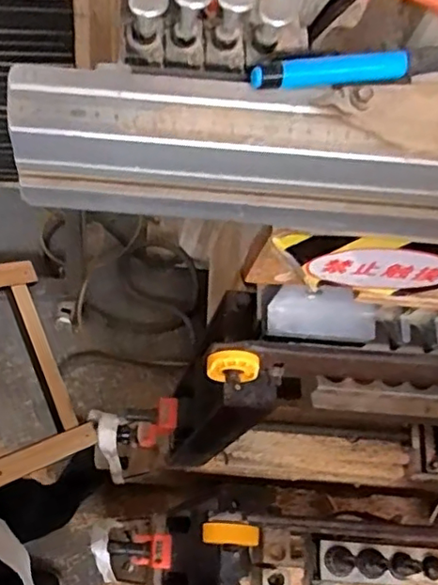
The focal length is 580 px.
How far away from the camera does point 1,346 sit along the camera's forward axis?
60.89 inches

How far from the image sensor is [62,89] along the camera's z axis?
318mm

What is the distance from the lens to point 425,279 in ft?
1.574

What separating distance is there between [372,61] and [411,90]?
0.026 meters

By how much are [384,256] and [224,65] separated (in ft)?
0.599

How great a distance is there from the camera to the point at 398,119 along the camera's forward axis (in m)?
0.343

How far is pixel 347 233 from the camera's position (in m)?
0.422

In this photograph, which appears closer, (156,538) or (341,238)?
(341,238)

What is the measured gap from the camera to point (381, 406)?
729 mm

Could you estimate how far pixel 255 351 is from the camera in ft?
1.837

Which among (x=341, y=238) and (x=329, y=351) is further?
(x=329, y=351)

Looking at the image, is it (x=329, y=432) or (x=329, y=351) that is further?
(x=329, y=432)

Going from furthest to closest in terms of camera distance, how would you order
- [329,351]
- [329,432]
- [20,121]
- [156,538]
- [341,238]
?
[329,432]
[156,538]
[329,351]
[341,238]
[20,121]

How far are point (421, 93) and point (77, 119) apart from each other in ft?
0.589

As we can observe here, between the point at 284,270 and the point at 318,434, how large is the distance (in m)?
0.633

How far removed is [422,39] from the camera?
363mm

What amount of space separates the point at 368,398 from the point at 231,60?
48.1 centimetres

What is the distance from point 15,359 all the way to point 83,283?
11.63 inches

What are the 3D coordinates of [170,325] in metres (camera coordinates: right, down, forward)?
(-0.150, 0.106, 1.704)

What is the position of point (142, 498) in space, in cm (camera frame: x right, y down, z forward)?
(-18.4, 49.9, 133.1)

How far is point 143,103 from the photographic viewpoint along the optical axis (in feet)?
1.065

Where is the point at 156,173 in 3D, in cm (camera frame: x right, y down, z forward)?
(-3.9, -6.5, 35.1)

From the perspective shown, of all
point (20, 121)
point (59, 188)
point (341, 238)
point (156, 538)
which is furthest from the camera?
point (156, 538)
